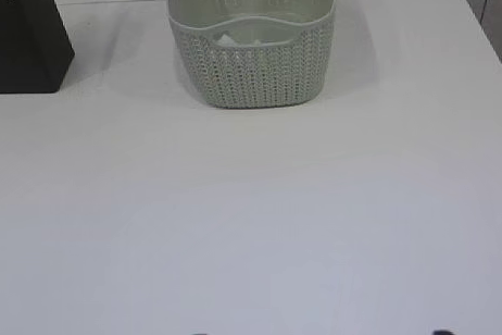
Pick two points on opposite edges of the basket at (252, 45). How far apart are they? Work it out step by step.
Actual span ≈ 13.8 cm
Opposite edges: (178, 52), (330, 52)
Apparent span = 330 − 178 = 152 px
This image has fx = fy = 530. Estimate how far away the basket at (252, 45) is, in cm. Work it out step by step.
Depth = focal length × actual span ÷ apparent span = 530 × 13.8 ÷ 152 = 48.1 cm
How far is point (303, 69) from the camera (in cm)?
49.3
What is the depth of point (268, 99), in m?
0.52
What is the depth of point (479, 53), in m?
0.59
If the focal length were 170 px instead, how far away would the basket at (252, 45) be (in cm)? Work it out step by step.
Depth = focal length × actual span ÷ apparent span = 170 × 13.8 ÷ 152 = 15.4 cm
